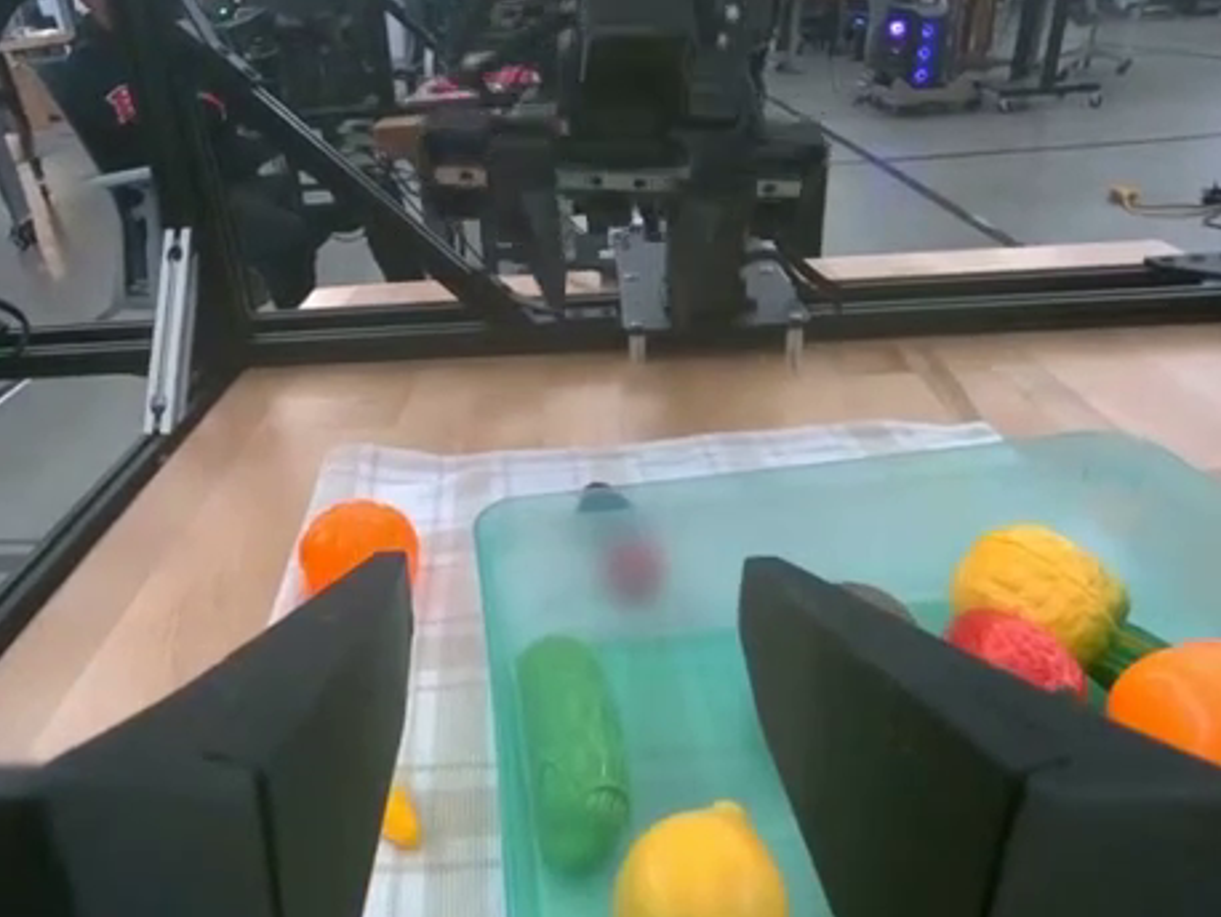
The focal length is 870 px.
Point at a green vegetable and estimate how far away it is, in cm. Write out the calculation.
Location: (574, 750)
Opposite edges: (526, 758), (621, 748)
Apparent size = sqrt((621 - 526)**2 + (758 - 748)**2) = 96 px
True size ~ 3.0 cm
Depth = focal length * true size / apparent size = 870 * 3.0 / 96 = 27.2 cm
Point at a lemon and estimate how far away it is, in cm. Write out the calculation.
Location: (699, 889)
Opposite edges: (619, 873), (779, 873)
Apparent size = 779 - 619 = 160 px
True size ~ 4.0 cm
Depth = focal length * true size / apparent size = 870 * 4.0 / 160 = 21.8 cm
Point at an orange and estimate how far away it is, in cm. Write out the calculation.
Location: (361, 529)
Opposite edges: (301, 552), (413, 531)
Apparent size = sqrt((413 - 301)**2 + (552 - 531)**2) = 114 px
True size ~ 4.9 cm
Depth = focal length * true size / apparent size = 870 * 4.9 / 114 = 37.4 cm
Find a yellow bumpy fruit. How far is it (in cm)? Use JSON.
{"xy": [1030, 574], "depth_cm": 29.7}
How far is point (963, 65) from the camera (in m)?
5.017
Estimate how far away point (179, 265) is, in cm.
60.3
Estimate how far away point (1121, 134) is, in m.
4.146
